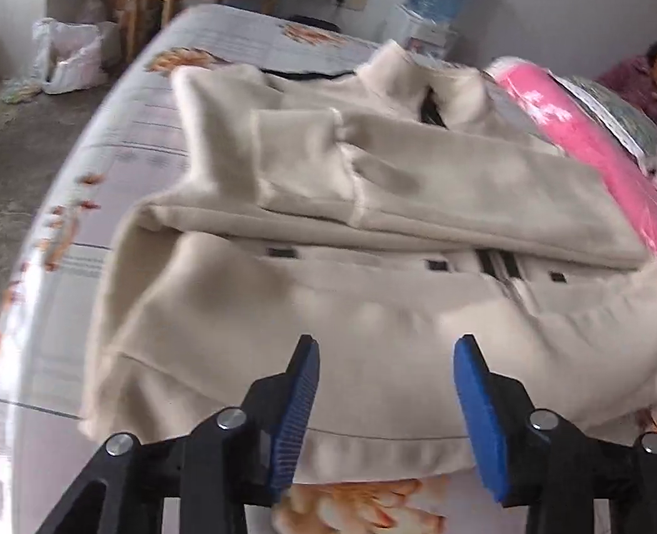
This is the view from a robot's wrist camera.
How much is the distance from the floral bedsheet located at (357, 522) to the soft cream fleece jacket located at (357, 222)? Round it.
18 centimeters
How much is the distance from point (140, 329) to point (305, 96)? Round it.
30 centimeters
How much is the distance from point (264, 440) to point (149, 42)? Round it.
183 centimeters
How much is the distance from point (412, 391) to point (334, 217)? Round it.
12 centimeters
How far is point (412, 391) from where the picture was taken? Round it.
18 centimeters
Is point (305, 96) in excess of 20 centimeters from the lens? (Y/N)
Y
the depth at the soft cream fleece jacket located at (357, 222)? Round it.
25 centimeters
